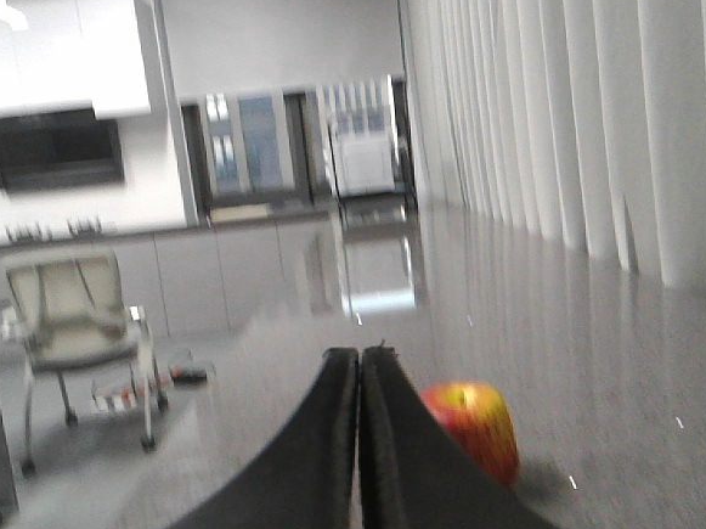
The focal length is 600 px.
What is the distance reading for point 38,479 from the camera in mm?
2490

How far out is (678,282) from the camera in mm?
907

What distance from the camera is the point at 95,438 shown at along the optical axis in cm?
282.8

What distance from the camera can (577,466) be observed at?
16.89 inches

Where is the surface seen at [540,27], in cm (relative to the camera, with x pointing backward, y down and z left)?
(-139.8, -56.1, -44.2)

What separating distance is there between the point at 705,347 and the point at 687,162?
33.5 cm

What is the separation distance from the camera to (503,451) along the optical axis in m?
0.389

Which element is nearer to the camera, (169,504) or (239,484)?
(239,484)

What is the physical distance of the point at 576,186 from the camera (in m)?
1.288

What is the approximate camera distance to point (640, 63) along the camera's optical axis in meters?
0.930

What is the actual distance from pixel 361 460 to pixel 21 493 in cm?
277.6

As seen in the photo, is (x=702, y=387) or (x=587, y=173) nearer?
(x=702, y=387)

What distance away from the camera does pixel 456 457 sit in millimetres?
83

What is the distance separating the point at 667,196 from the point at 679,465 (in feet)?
1.944

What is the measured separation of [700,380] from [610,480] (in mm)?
208

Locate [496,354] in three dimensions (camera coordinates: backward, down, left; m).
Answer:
(-0.684, 0.102, -0.162)

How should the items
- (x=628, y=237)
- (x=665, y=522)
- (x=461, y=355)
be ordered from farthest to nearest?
(x=628, y=237) → (x=461, y=355) → (x=665, y=522)

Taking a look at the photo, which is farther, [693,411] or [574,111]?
[574,111]

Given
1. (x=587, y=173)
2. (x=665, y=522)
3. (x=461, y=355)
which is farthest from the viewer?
(x=587, y=173)

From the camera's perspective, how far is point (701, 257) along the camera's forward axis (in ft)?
2.826

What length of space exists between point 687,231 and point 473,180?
1471mm

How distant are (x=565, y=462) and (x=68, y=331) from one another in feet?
8.356

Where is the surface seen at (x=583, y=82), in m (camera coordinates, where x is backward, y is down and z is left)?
(-1.139, -0.351, -0.443)
